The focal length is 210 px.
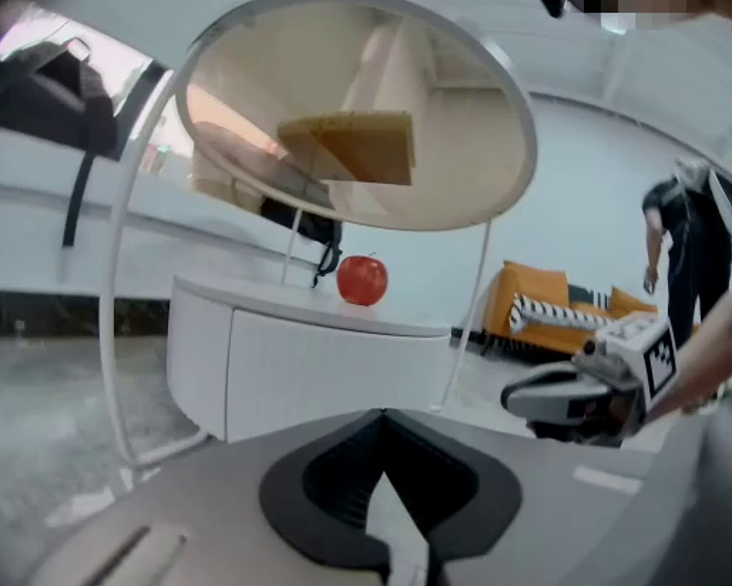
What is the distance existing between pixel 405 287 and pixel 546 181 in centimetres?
177.5

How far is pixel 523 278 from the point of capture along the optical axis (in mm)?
1394

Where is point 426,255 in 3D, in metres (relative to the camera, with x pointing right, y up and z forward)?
(0.571, 0.358, 1.984)

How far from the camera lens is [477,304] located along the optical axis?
176.7cm

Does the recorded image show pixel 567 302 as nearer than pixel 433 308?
Yes

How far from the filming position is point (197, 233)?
20.90 inches

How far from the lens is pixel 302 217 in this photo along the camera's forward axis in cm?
82.0

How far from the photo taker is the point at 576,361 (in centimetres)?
17.6

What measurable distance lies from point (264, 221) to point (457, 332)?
1.71 meters

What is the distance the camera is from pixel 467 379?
0.72 metres

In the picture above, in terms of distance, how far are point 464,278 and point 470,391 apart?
55.70 inches

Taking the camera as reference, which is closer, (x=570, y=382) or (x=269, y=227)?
(x=570, y=382)

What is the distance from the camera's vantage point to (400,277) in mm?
2066

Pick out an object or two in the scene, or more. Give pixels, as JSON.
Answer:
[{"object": "drawer", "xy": [331, 379]}]

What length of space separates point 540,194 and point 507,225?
0.49 metres

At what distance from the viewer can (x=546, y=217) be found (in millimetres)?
1559

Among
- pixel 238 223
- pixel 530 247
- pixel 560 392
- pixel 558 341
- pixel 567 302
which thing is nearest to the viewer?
pixel 560 392

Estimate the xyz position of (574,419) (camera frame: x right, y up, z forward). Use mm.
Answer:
(184, -113, 122)
